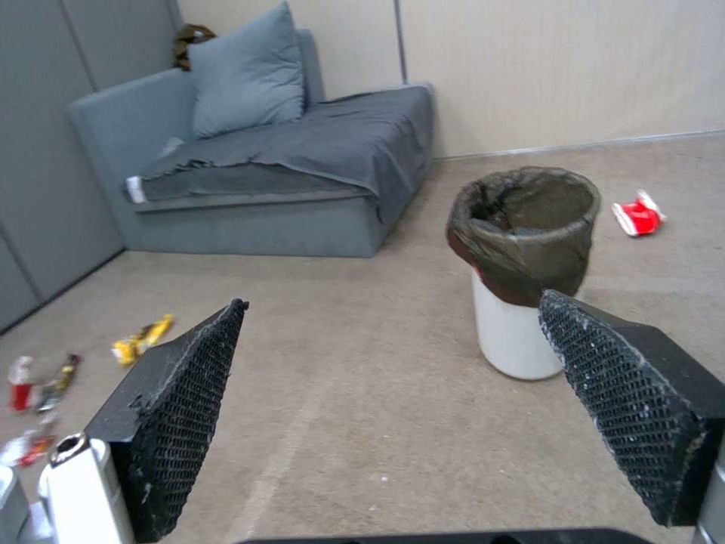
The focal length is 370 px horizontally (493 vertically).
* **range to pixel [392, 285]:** 1.06 m
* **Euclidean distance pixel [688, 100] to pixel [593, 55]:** 0.35 m
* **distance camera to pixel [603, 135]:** 1.50 m
